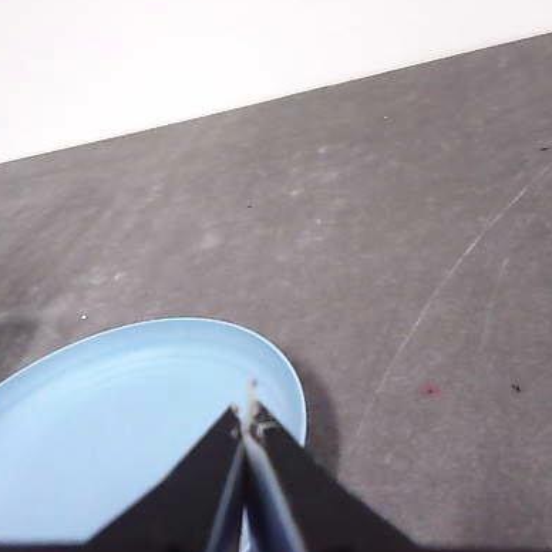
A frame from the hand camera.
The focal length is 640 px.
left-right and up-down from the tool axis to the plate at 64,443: left 9.5 cm, down 12.0 cm
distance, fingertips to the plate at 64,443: 22.8 cm
